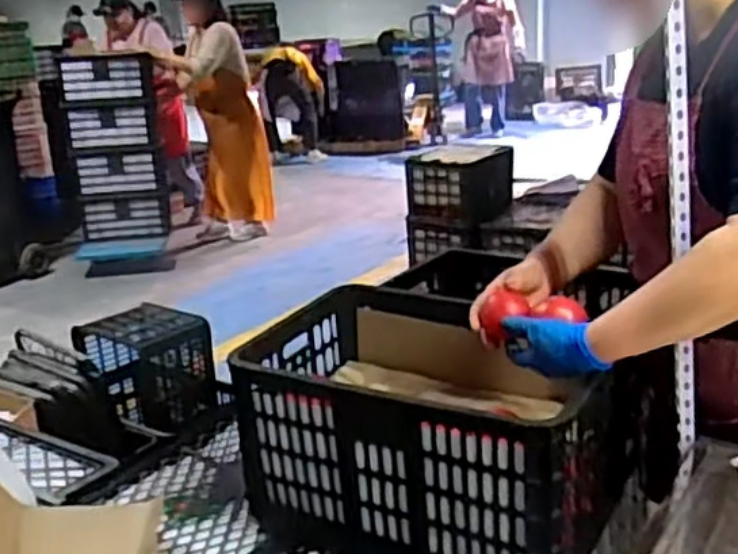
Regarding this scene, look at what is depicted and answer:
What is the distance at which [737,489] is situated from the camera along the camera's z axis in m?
1.003

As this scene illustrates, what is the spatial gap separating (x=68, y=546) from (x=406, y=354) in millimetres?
578

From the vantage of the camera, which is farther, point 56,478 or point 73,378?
point 73,378

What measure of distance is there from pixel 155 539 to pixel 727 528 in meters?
0.739

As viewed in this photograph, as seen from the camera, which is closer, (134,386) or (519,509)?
(519,509)

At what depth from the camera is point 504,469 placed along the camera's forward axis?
3.299 feet

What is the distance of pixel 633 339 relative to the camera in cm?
99.2

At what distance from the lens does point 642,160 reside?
111.4 centimetres

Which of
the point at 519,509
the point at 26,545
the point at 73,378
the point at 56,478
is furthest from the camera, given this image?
the point at 73,378

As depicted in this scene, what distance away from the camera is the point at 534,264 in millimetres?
1187

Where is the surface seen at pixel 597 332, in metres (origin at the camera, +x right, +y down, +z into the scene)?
(0.271, 0.066, 1.017)

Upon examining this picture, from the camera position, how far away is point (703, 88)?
1.007 m

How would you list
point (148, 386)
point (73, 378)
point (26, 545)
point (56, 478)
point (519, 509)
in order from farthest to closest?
point (148, 386)
point (73, 378)
point (56, 478)
point (26, 545)
point (519, 509)

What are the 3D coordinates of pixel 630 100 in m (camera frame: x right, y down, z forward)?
(0.362, -0.244, 1.184)

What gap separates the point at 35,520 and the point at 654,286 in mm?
884

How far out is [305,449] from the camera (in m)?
1.163

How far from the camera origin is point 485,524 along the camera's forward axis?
1042 millimetres

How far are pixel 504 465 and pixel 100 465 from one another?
2.442ft

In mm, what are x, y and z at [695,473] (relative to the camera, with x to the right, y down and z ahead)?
(400, 241, 1058)

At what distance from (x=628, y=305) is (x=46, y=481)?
948 millimetres

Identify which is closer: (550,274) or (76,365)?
(550,274)

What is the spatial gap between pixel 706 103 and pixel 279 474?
29.06 inches

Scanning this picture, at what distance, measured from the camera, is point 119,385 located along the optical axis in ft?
8.558
